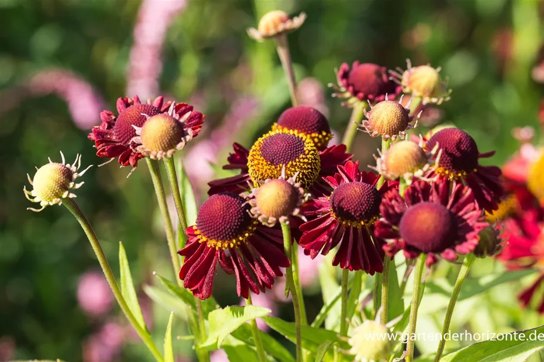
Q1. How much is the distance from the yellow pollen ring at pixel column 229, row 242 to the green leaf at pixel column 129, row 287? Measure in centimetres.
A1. About 4 cm.

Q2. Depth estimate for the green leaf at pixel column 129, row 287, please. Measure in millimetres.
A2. About 298 mm.

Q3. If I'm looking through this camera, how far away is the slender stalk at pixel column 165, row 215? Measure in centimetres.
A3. About 28 cm.

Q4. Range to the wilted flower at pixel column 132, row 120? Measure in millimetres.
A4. About 278 mm.

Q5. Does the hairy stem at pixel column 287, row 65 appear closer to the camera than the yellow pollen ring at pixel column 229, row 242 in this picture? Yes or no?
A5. No.

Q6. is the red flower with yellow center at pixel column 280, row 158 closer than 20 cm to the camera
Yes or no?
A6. No.

